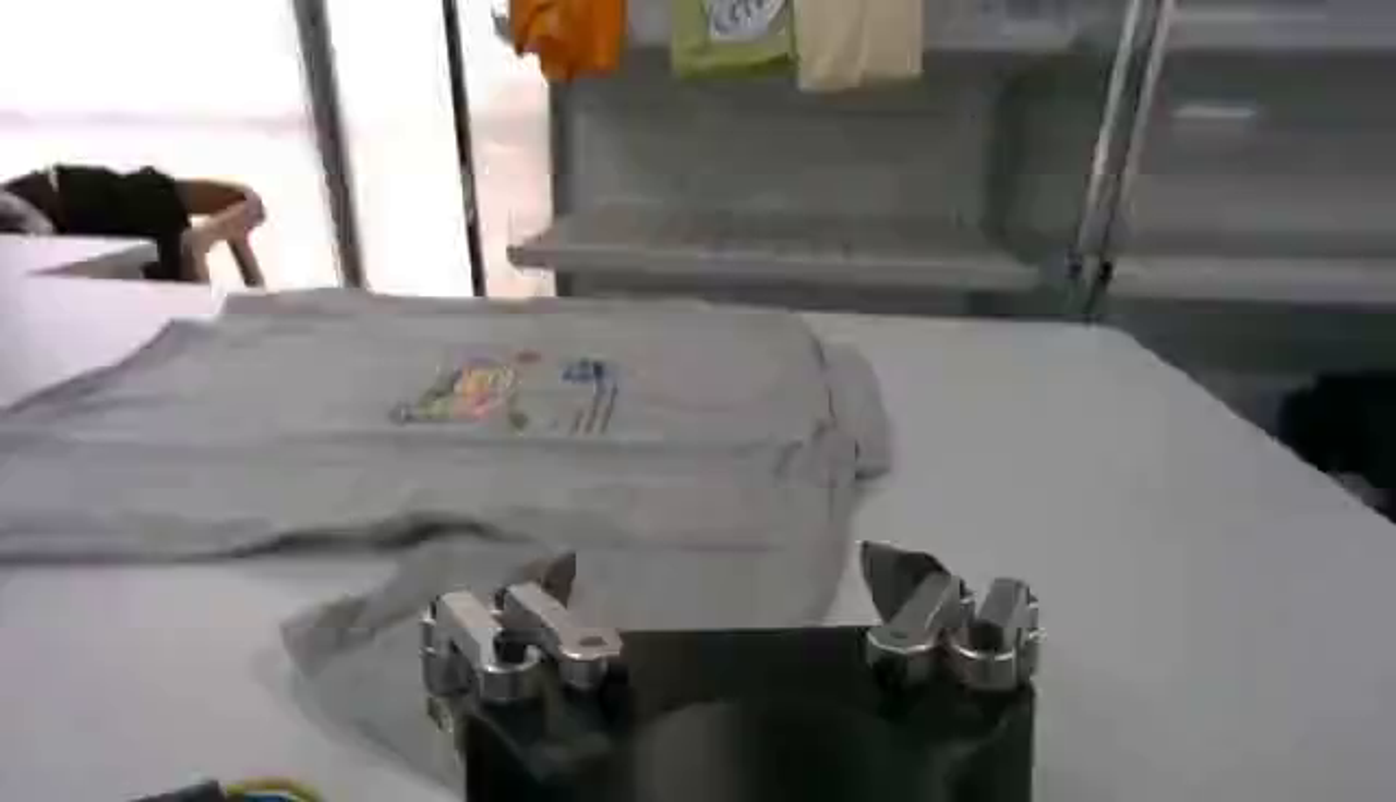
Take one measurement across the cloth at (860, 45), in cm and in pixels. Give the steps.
Physical span ≈ 18.5 cm
Opposite edges: (797, 45), (921, 45)
Span in the image = 921 − 797 = 124 px
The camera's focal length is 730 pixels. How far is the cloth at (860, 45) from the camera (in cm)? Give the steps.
Distance from the camera = focal length × physical span / span in the image = 730 × 18.5 / 124 = 108.9 cm
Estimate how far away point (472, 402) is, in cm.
51.4
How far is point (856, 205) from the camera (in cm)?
152.9
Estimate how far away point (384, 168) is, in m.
1.86
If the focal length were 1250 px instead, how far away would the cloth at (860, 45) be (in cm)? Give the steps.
Distance from the camera = focal length × physical span / span in the image = 1250 × 18.5 / 124 = 186.5 cm
